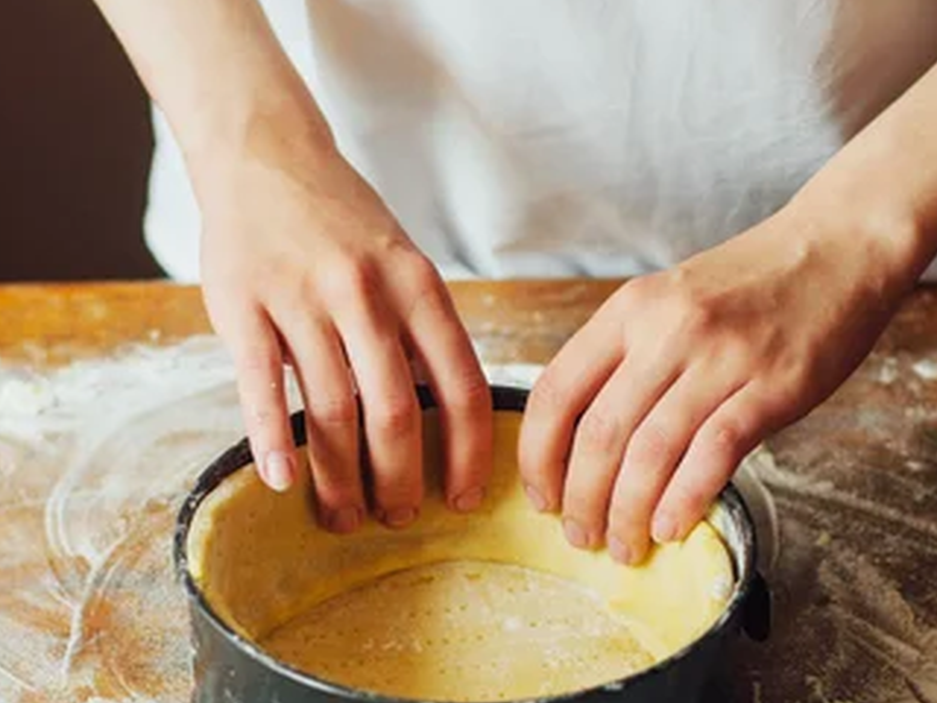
- camera-to-raw dough seen at <446, 590> distance (centimetres): 108.0
- 3D dist the raw dough seen at <446, 590> to the point at <721, 124> (centimetres): 24.5
- depth reading for the point at <797, 695> (centimetres): 103.1
- depth order the point at <672, 449> vs the point at <721, 124> - farther: point at <721, 124>
- the point at <666, 206> distance from lens (centimetres): 122.1
- the point at <672, 449> to the point at <666, 206> straight line (centimetres): 24.7
